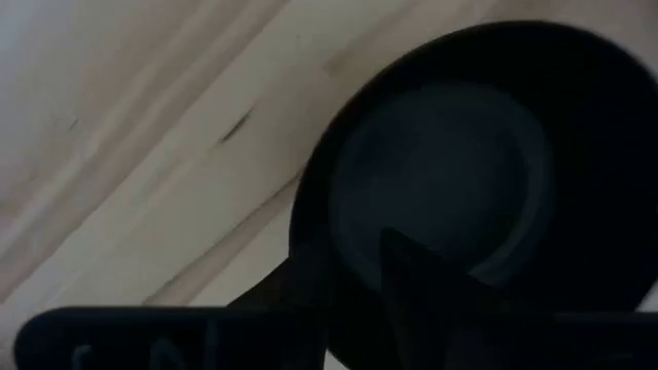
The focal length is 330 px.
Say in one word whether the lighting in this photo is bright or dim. Dim
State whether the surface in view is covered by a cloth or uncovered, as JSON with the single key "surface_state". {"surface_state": "uncovered"}
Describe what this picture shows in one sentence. A dark, round, bowl-like object sits on a pale wooden surface with visible grain, with dark gripper parts along the bottom edge.
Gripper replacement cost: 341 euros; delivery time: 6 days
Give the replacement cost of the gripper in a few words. 341 euros
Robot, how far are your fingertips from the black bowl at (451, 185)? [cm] 8.6
